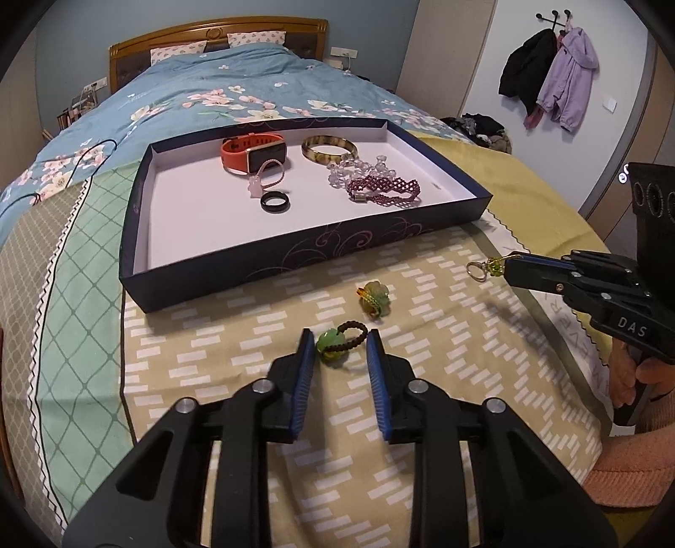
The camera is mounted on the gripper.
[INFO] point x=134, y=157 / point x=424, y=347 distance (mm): 511
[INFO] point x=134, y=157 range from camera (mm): 317
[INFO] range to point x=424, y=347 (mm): 139
